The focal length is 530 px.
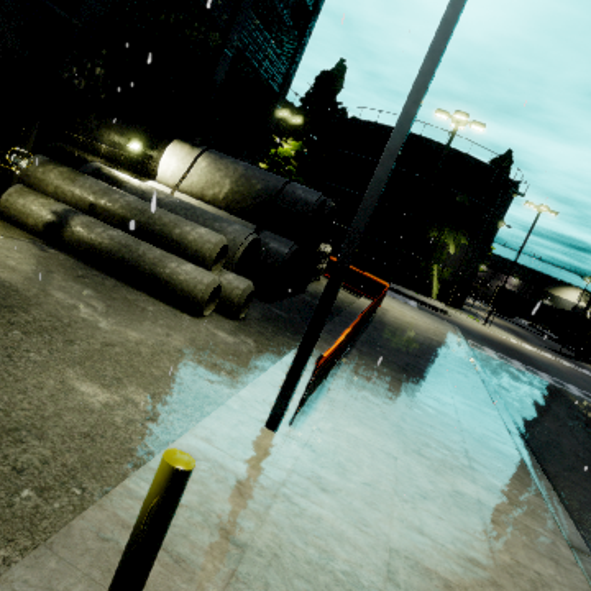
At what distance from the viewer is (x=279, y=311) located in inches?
616

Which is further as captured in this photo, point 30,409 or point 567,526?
point 567,526

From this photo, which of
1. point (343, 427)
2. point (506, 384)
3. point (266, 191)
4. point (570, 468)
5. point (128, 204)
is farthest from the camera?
point (506, 384)

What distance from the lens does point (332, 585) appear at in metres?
4.71

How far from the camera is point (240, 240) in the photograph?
13.7 meters

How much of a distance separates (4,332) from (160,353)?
2.41 metres

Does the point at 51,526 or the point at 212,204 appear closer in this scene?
the point at 51,526

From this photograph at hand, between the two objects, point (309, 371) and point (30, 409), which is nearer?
point (30, 409)

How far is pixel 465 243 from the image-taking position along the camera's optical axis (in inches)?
1831

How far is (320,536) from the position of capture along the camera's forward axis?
5330 millimetres

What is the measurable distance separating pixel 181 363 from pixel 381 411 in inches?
154

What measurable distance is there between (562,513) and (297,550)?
584 cm

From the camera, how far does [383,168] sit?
21.6 feet

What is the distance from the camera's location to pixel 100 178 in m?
14.4

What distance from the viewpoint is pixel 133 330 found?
29.3 feet

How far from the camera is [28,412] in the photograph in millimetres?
5347

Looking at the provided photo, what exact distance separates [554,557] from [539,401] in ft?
45.8

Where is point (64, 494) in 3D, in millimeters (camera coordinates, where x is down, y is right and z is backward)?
(1717, -2007, -4467)

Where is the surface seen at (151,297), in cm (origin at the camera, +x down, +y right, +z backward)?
(4, -319, -1131)

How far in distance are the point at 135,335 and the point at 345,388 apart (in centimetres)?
420

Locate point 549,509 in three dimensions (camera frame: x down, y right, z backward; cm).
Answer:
(338, 397, -883)

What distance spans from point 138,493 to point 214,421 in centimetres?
203

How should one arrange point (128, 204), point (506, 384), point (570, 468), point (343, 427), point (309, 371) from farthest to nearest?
point (506, 384) → point (570, 468) → point (128, 204) → point (309, 371) → point (343, 427)
